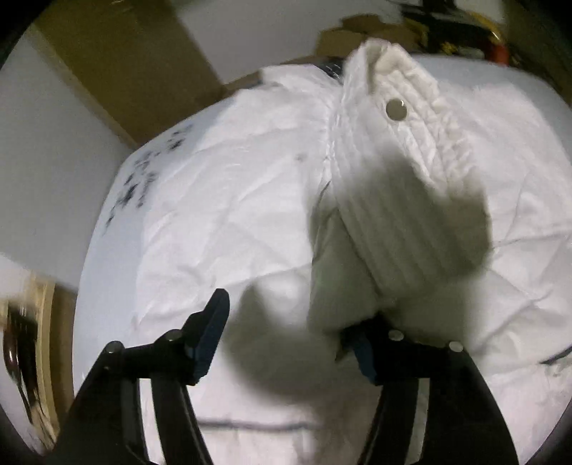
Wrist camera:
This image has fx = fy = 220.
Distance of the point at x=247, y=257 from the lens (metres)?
0.195 m
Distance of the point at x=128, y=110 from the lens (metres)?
0.553 m
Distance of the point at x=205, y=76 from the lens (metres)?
1.108 m
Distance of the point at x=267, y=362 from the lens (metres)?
0.143 m
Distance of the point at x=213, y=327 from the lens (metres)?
0.087 m
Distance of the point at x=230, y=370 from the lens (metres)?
0.148 m
